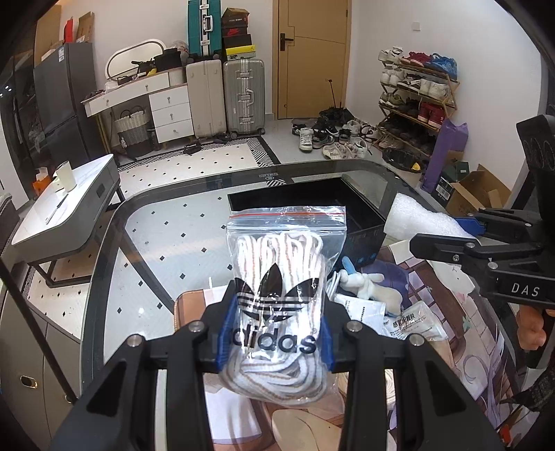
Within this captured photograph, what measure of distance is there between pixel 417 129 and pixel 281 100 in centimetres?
145.5

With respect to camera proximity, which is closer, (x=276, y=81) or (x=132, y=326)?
(x=132, y=326)

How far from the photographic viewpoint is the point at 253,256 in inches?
4.47

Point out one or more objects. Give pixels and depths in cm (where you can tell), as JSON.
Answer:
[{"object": "glass table", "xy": [167, 215]}, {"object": "small plush", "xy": [368, 288], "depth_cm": 22.2}]

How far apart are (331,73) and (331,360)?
2681mm

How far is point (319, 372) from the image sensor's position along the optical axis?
7.8 centimetres

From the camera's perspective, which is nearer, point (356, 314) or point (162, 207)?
point (356, 314)

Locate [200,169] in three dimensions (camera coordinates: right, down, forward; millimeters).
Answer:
(-521, -419, 1353)

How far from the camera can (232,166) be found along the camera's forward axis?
1366mm

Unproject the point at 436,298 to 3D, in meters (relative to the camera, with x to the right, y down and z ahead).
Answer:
(0.225, 0.096, 0.225)

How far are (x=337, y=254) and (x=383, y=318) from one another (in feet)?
0.439

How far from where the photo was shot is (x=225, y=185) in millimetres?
451

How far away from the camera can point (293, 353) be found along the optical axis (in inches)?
3.13

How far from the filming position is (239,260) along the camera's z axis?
4.50 inches

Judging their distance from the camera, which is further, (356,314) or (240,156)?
(240,156)

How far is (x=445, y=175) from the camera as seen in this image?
103.9 cm

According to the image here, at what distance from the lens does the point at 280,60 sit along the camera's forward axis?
171.7 cm

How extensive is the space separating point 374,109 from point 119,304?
7.992 ft
